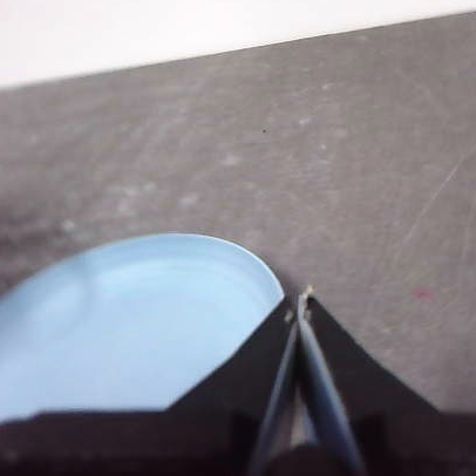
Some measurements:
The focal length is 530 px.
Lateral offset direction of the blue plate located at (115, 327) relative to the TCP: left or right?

Left

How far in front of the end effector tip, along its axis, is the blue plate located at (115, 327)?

Around 16 cm

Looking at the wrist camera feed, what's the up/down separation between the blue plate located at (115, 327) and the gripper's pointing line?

11 cm down

